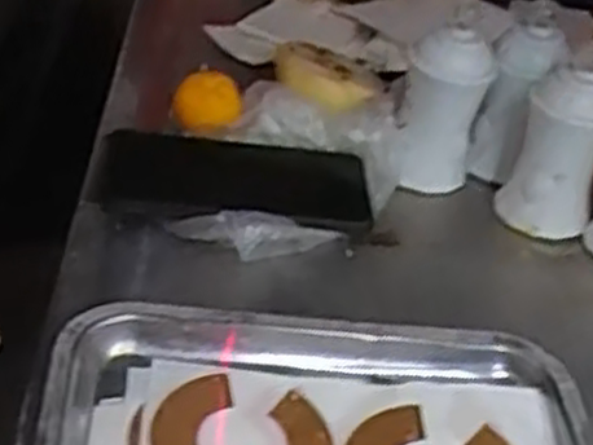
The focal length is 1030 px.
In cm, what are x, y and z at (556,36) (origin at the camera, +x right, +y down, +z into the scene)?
(16.3, -11.7, 66.0)

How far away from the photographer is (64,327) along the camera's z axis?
19.41 inches

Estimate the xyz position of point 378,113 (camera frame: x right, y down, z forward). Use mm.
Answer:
(54, -72, 683)

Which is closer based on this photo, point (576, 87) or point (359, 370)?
point (359, 370)

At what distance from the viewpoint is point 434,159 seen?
664 mm

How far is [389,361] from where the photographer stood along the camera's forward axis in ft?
1.726

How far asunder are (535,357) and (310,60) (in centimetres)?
29.6

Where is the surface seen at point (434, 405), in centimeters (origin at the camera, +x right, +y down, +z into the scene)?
(6.8, 9.1, 51.1)

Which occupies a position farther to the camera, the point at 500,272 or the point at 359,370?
the point at 500,272

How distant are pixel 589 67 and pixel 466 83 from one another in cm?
7.4

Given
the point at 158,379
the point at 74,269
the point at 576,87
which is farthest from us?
the point at 576,87

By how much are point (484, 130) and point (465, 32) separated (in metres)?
0.084

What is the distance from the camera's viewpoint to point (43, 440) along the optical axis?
17.38 inches

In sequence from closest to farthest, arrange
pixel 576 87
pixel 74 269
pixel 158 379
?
1. pixel 158 379
2. pixel 74 269
3. pixel 576 87

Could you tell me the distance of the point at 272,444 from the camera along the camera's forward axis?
479mm

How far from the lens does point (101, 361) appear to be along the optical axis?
1.633ft

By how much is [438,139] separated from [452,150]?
0.057 feet

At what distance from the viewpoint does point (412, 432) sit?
19.63 inches

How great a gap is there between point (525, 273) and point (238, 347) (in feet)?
0.696

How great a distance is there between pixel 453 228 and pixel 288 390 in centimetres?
20.3

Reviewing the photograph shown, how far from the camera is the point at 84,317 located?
1.658 feet

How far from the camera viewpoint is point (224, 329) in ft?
1.697

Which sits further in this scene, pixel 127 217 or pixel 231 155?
pixel 231 155
